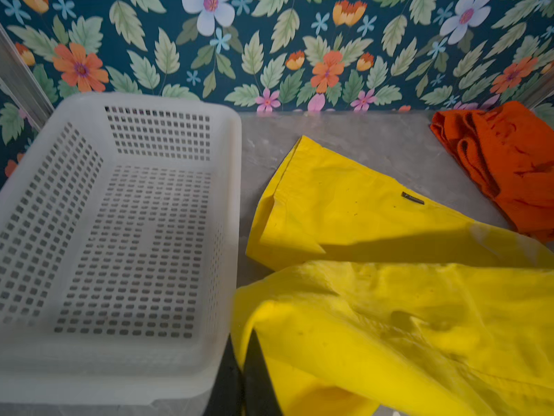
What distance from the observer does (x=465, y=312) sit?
0.258 metres

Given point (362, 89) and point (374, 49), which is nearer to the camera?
point (374, 49)

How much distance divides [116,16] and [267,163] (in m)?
0.340

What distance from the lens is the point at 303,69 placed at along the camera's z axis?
51.1 centimetres

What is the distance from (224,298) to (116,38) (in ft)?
1.482

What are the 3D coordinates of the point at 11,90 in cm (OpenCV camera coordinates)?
(-48.1, -20.1, 35.6)

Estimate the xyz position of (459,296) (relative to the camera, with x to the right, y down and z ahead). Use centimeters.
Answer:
(18.5, 8.6, 26.8)

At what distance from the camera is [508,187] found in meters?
0.507

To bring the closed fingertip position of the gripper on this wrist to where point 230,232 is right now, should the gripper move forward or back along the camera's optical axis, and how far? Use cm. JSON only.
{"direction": "forward", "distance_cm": 16.9}

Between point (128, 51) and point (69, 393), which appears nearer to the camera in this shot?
point (69, 393)

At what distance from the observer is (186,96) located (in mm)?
485

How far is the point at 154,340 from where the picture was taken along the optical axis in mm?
274

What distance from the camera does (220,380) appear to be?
0.215ft

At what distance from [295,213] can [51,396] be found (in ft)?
1.116

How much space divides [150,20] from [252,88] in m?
0.219

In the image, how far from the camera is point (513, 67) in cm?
65.3

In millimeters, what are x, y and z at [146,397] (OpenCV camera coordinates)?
(-104, 140, 169)

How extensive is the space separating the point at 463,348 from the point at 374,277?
0.090m

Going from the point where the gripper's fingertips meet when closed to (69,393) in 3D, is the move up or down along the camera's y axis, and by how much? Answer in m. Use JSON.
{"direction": "down", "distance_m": 0.083}

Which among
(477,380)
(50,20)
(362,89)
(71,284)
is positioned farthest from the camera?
(362,89)

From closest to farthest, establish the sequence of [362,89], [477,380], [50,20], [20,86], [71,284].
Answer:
[477,380], [71,284], [50,20], [20,86], [362,89]

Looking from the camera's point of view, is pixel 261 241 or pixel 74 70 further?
pixel 74 70

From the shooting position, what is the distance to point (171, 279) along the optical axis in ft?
1.039

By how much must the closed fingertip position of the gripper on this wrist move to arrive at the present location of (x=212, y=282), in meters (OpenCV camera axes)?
(-0.074, 0.042, 0.209)

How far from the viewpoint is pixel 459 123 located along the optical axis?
0.616 m

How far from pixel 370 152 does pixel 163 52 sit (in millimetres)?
457

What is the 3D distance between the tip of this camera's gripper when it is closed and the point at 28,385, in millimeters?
204
